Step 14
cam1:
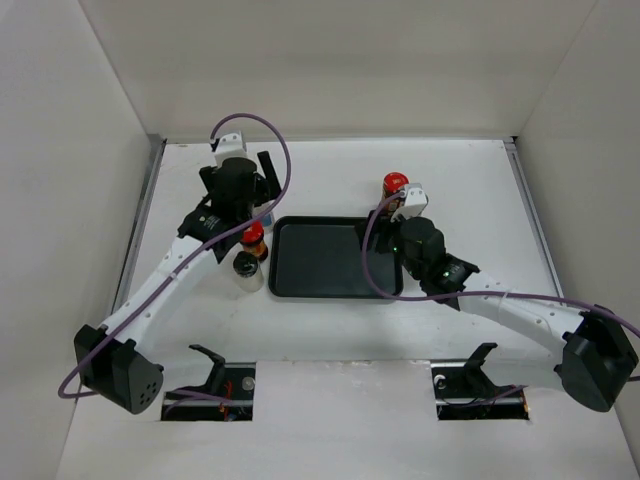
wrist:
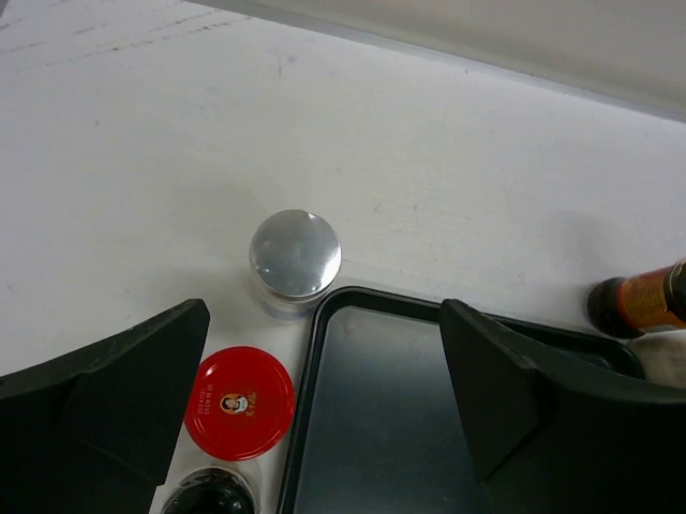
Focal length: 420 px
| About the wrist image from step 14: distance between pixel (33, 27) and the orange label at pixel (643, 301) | 674 mm |
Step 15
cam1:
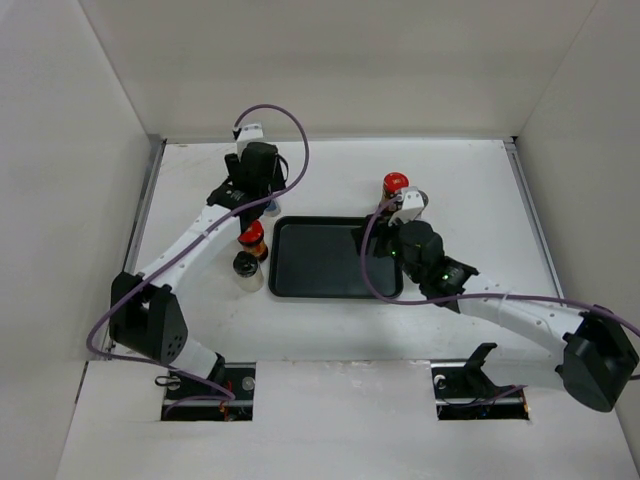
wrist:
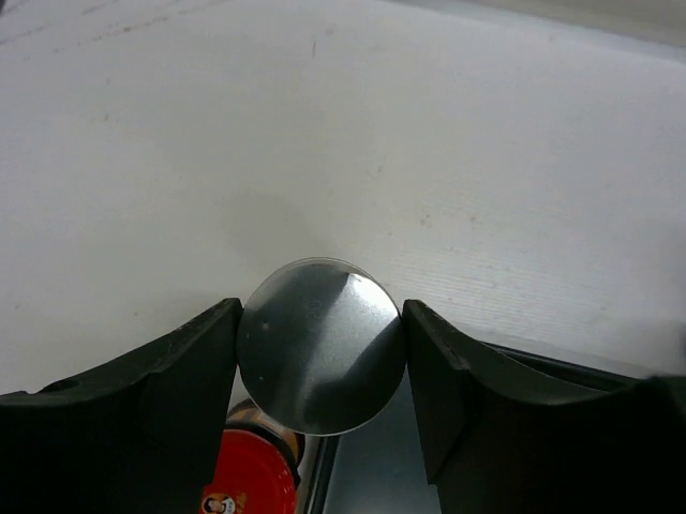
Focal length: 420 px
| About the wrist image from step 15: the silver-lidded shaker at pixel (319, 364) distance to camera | 137 mm |
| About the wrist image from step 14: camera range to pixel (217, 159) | 430 mm |
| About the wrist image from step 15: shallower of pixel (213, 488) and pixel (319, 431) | Pixel (319, 431) |
